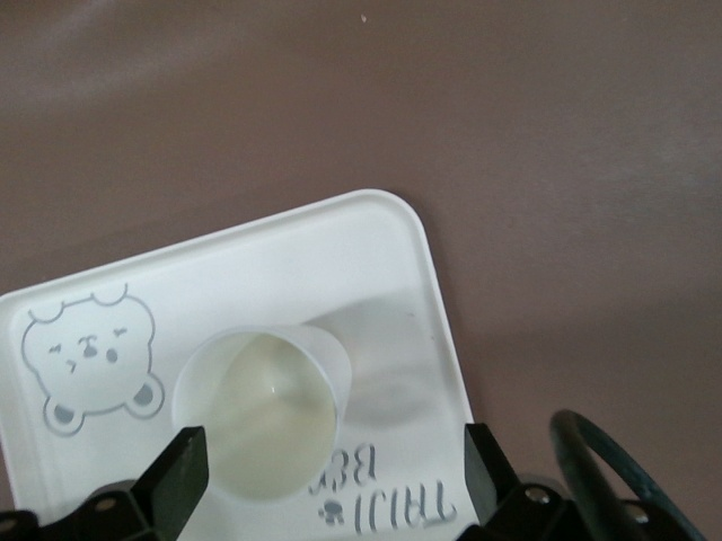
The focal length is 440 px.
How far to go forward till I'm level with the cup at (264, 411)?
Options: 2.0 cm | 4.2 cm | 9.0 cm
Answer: 9.0 cm
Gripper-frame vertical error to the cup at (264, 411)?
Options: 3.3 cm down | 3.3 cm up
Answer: 3.3 cm down
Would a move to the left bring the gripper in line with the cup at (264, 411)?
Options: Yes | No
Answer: Yes
